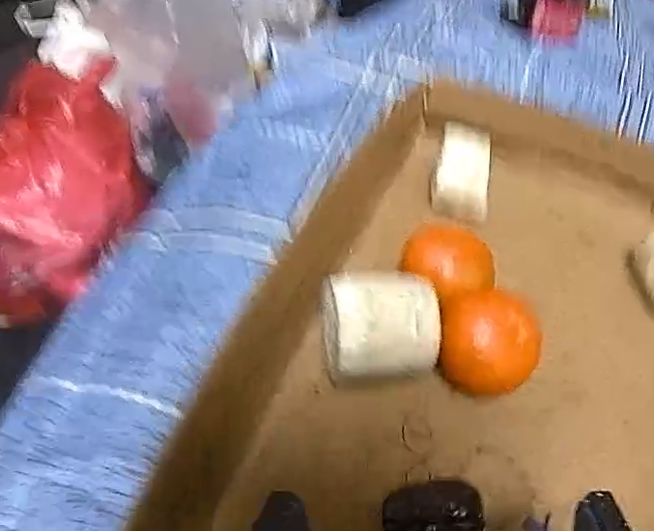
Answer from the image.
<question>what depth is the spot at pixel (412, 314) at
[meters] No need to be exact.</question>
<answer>Roughly 0.17 meters</answer>
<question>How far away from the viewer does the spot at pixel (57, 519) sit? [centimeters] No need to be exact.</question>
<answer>Roughly 14 centimeters</answer>
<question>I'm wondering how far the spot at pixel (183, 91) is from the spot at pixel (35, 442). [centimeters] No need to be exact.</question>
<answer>Roughly 58 centimeters</answer>
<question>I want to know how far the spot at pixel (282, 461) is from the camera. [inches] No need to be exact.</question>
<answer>Roughly 6 inches</answer>
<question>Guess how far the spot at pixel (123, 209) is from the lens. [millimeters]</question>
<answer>Roughly 605 millimeters</answer>
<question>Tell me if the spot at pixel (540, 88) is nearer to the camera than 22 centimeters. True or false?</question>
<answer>False</answer>
